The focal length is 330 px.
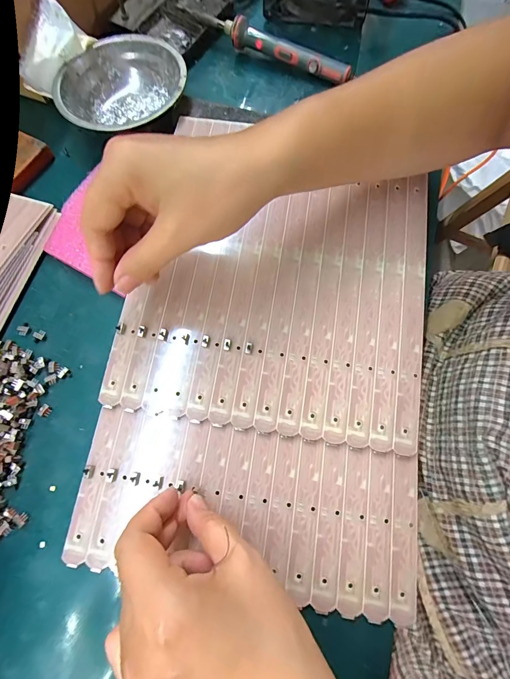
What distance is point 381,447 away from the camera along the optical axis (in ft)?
0.796

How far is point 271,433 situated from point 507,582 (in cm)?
23.2

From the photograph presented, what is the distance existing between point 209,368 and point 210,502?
0.316 feet

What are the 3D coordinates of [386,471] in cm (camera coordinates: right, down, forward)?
(9.6, 9.6, 24.2)

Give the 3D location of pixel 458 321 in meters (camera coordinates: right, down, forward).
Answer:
(0.226, -0.020, 0.368)

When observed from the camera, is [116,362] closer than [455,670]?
Yes

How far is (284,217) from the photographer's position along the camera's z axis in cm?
29.1

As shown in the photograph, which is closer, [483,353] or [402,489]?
[402,489]

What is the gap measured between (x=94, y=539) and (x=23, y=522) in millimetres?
55

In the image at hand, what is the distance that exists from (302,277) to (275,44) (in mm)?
282

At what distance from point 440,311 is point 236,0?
1.503 ft

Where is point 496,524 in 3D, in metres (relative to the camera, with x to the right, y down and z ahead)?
(0.195, 0.149, 0.267)

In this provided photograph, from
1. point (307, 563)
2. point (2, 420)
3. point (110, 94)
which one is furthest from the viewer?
point (110, 94)

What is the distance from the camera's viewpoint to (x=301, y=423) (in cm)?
24.7

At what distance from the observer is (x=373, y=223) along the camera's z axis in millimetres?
286

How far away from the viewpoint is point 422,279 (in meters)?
0.275

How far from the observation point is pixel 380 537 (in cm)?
23.0

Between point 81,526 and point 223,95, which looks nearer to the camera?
point 81,526

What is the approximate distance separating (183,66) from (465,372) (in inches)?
16.01

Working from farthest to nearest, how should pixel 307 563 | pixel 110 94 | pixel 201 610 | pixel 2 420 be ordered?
pixel 110 94 > pixel 2 420 > pixel 307 563 > pixel 201 610

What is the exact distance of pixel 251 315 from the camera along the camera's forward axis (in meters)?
0.269

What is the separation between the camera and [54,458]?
253 millimetres

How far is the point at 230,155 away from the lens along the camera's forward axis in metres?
0.179
